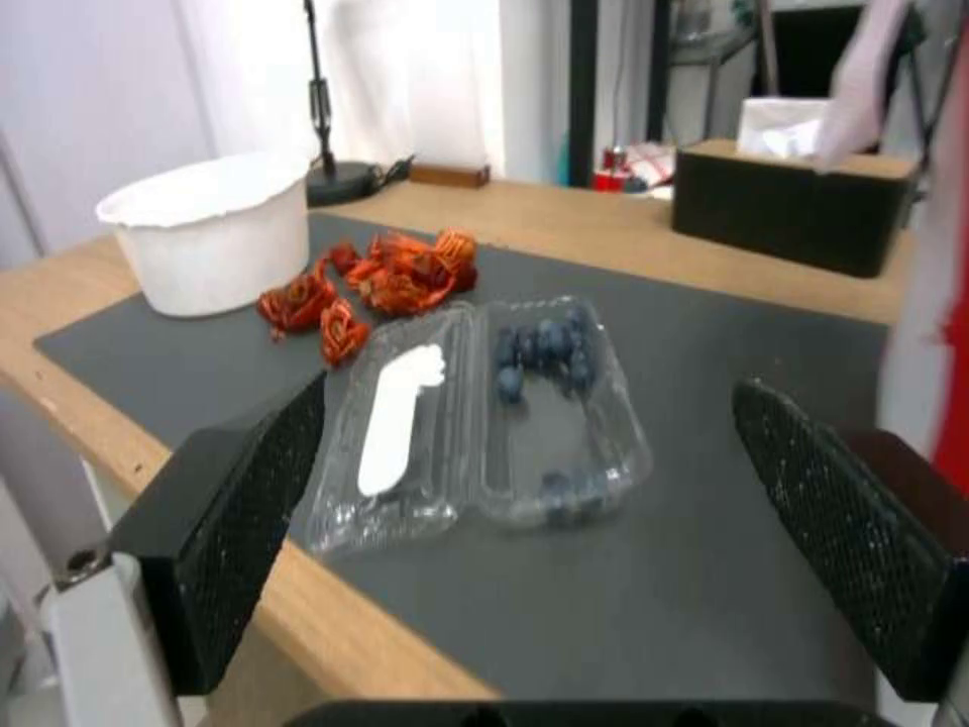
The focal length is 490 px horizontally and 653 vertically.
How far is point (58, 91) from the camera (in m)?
0.973
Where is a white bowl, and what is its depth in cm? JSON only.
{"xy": [213, 233], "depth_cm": 48.6}
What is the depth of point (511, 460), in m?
0.343
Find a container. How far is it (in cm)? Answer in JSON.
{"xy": [553, 457], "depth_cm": 34.3}
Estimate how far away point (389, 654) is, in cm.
25.0
